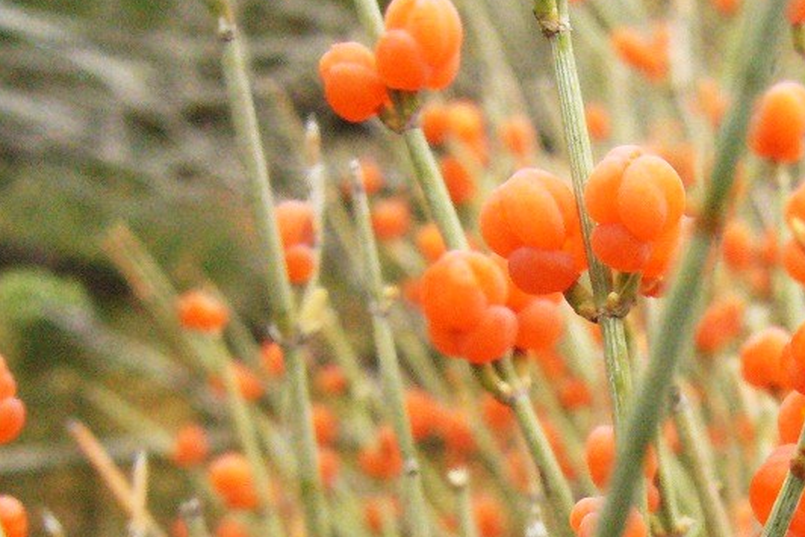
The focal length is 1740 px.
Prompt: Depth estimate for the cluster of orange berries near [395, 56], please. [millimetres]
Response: Depth: 121 mm.

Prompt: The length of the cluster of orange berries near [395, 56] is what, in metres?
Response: Roughly 0.011 m at its longest.

